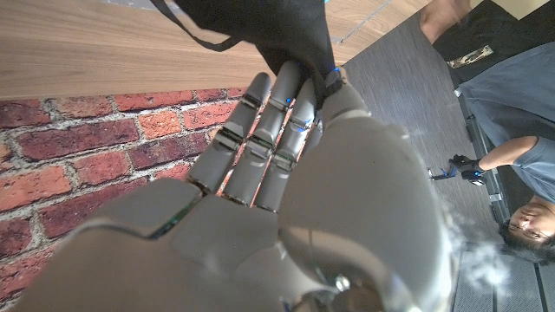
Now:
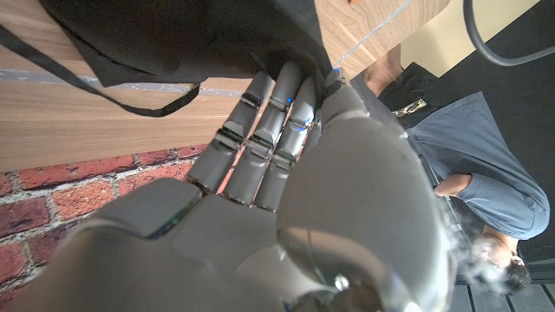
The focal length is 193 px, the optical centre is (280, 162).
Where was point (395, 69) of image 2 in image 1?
[461, 8]
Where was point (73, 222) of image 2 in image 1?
[154, 141]
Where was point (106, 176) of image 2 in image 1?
[173, 107]
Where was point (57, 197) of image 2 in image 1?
[141, 120]
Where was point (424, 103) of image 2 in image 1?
[490, 51]
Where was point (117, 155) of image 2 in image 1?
[180, 89]
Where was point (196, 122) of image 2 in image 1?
[246, 61]
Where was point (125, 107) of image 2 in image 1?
[195, 38]
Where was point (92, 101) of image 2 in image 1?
[172, 30]
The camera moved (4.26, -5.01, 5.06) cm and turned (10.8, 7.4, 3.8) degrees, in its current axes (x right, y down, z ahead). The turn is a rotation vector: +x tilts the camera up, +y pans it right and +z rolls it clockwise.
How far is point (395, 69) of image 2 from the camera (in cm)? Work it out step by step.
Match in image 1: (461, 8)
Lens distortion: small, but non-square pixels can throw off triangulation
Estimated depth: about 102.0 cm
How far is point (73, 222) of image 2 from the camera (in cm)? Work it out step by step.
Match in image 1: (154, 141)
Lens distortion: small
With the camera's turn undone = (154, 141) rotated by (-10.8, -7.4, -3.8) degrees = (115, 187)
Parallax in x = 115 - 73 = 42 px
Pixels from centre = 115 - 280 = -165 px
Depth = (focal length * move right - pixels from centre * move ahead) / parallax = (193 * 4.26 - (-165) * 5.06) / 42 = (822.18 - (-834.9)) / 42 = 1657.08 / 42 = 39.5 cm
